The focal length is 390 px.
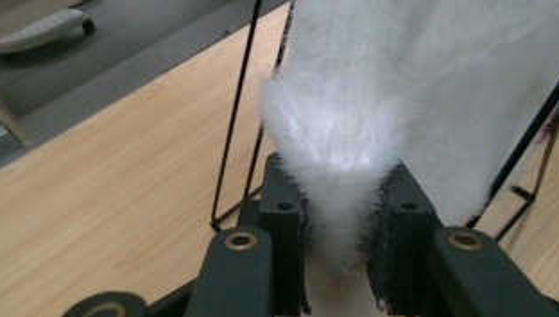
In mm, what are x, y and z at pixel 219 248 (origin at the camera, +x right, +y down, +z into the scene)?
(-11, 16, 69)

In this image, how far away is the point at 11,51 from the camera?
153.7 cm

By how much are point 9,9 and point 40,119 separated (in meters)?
0.391

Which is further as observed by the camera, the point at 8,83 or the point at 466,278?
the point at 8,83

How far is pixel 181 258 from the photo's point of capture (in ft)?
0.972

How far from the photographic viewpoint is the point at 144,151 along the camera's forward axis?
0.374 meters

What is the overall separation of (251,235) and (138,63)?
1.570m

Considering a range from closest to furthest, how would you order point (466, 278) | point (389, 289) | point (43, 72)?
point (466, 278), point (389, 289), point (43, 72)

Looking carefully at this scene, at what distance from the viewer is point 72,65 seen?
1.555m

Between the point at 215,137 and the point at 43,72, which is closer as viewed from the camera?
the point at 215,137

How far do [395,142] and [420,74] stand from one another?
0.018 metres

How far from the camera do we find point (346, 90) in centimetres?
9.0

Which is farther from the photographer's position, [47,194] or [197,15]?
[197,15]

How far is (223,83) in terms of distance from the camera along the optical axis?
423 mm

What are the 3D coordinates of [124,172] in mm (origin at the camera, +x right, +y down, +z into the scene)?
(-142, 13, 361)

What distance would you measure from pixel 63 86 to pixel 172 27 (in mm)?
484

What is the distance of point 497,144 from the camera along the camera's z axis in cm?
13.6

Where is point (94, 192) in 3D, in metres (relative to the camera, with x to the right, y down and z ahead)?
(-0.165, 0.030, 0.350)

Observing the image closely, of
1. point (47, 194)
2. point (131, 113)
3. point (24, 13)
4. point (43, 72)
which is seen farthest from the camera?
point (43, 72)

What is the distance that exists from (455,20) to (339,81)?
0.034 m

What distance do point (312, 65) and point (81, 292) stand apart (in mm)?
280

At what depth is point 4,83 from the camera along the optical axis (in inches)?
60.62

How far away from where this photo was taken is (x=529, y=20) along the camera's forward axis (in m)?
0.104
